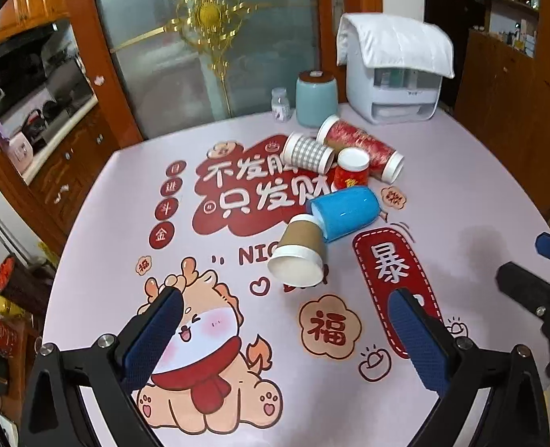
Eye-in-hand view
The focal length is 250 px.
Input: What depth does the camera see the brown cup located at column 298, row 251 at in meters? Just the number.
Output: 0.304
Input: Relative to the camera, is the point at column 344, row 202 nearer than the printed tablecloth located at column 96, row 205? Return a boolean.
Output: True
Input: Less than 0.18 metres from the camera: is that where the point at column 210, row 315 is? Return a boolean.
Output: False
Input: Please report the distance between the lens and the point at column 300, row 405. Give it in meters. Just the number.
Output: 0.239
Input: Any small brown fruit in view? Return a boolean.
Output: False
